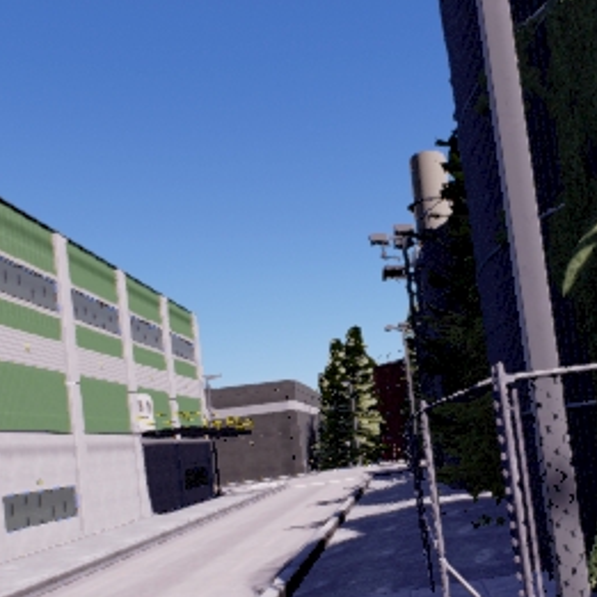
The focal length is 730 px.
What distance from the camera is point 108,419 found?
4322 cm

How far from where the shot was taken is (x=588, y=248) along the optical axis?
9.02m

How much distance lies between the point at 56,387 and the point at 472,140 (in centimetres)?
2843

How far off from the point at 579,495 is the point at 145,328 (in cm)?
4398

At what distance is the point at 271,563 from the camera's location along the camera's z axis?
19751 mm

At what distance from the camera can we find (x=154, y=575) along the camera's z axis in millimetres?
21125

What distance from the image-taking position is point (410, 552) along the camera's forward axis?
17.3 metres

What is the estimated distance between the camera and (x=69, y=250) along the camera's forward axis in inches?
1662

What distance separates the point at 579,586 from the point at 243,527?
29046 millimetres

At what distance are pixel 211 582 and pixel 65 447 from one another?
21.1 meters

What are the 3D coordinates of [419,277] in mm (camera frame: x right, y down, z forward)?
(6198, -918, 36145)

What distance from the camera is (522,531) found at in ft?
12.9

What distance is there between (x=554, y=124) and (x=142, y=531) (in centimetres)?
3191

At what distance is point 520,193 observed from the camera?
4.57 m

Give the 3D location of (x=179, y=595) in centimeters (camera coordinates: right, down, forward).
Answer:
(-259, 687, 1705)

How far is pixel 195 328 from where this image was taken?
63.7m

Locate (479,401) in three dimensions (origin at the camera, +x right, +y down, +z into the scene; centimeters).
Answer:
(606, 345, 2345)
